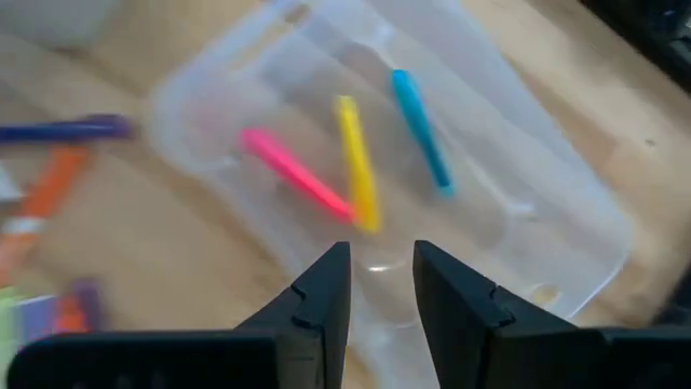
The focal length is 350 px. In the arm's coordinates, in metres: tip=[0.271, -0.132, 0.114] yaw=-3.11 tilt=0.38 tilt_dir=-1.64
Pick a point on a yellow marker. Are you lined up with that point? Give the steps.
Yellow marker: at (363, 185)
Where the gripper would land: (361, 226)
Gap right in the picture ≈ 0.001 m
Gap up in the picture ≈ 0.026 m
Picture right, in the arm's axes = (cos(yaw), sin(yaw)) = (cos(-3.11), sin(-3.11)) = (-1.000, -0.032)
Picture up, in the arm's axes = (-sin(yaw), cos(yaw)) = (0.032, -1.000)
Move = gap right · picture right + gap up · picture up = 0.001 · (-1.000, -0.032) + 0.026 · (0.032, -1.000) = (0.000, -0.026) m
Target = tip + move = (0.271, -0.132) + (0.000, -0.026) = (0.271, -0.158) m
Distance to move = √(0.000² + (-0.026)²) = 0.026 m
Lined up (within 0.02 m)? 0.026 ≥ 0.02, so no
